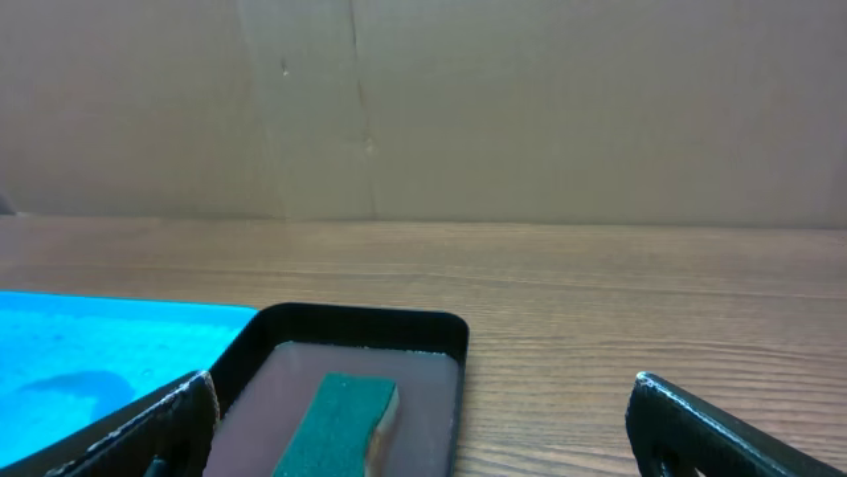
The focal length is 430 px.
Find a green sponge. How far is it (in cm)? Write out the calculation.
Position in the image: (346, 424)
Edge pixels: (303, 418), (381, 443)
Apparent size = sqrt((381 - 303)**2 + (443 - 418)**2) = 82 px
True size ~ 5.3 cm
Depth = focal length * true size / apparent size = 430 * 5.3 / 82 = 27.8 cm
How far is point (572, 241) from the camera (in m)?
0.559
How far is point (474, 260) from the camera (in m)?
0.528
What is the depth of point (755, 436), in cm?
6.5
